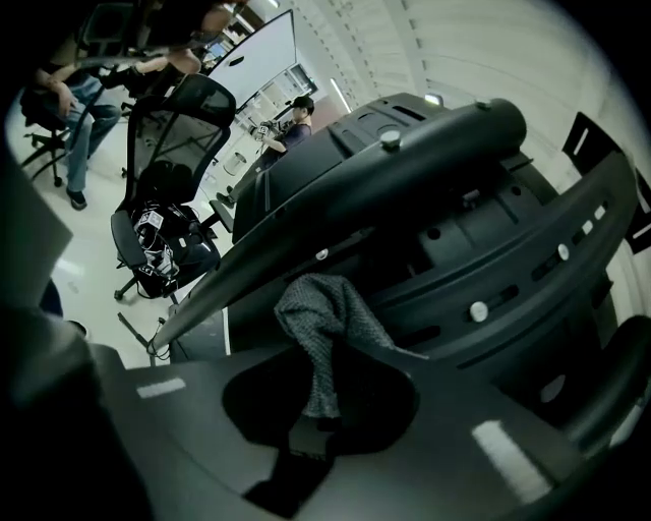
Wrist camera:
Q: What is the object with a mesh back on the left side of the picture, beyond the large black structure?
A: It is a black office chair.
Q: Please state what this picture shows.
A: The picture shows a wide-angle view of an indoor workspace, with a textured grey cloth near a large black structure in the foreground and chairs and people behind.
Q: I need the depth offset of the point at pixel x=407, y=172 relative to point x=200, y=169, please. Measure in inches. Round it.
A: Approx. -21 inches
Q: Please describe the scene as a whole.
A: A strongly curved, wide-angle view shows a bright indoor room with white walls and a pale floor. A large black structure with rounded bars fills much of the foreground, and a textured grey cloth hangs near the lower centre. In the background there are office chairs, a white board and several people, including one wearing a dark cap.
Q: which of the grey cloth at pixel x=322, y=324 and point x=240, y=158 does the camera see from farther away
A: Point x=240, y=158
